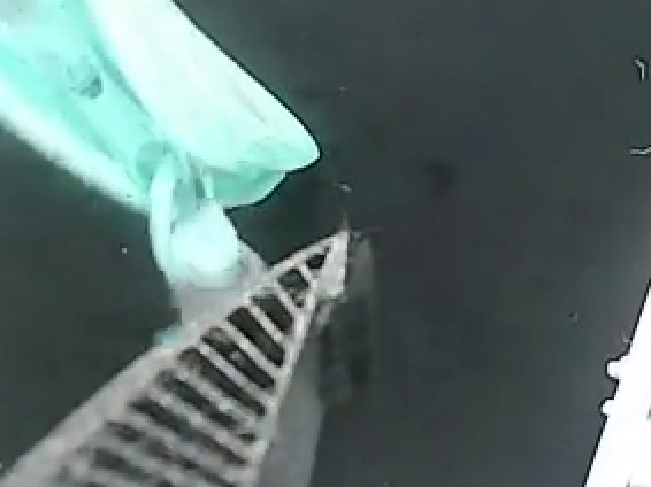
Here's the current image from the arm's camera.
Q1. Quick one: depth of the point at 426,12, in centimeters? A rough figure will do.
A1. It's about 38 centimeters away.

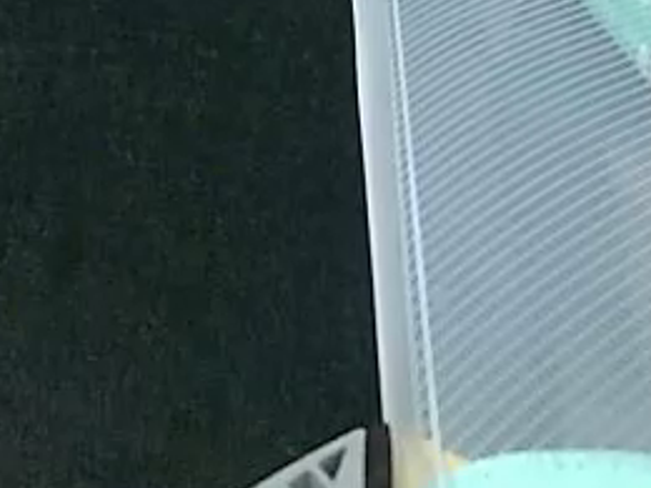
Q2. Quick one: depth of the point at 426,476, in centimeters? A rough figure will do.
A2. It's about 12 centimeters away.

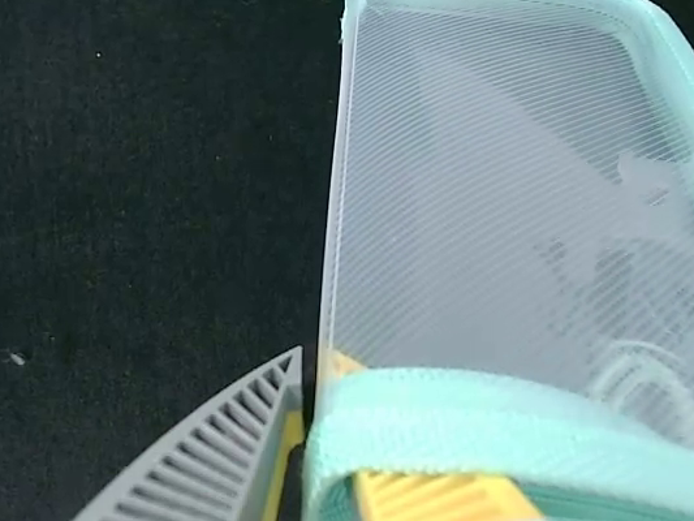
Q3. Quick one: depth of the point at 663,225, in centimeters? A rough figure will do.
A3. It's about 22 centimeters away.

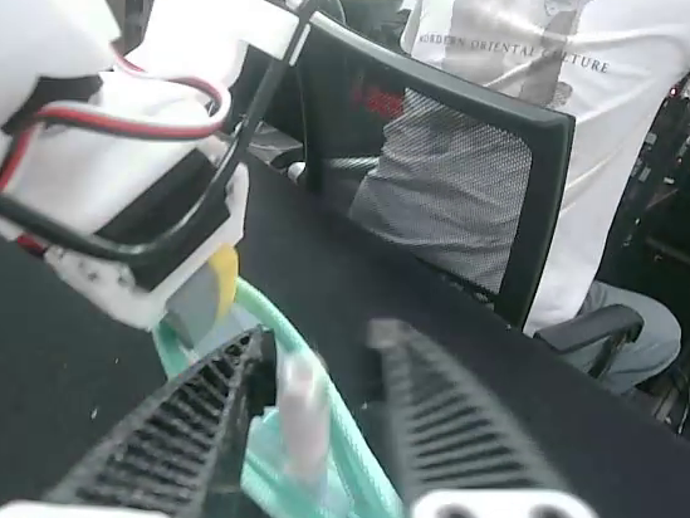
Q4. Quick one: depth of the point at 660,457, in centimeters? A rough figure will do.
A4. It's about 43 centimeters away.

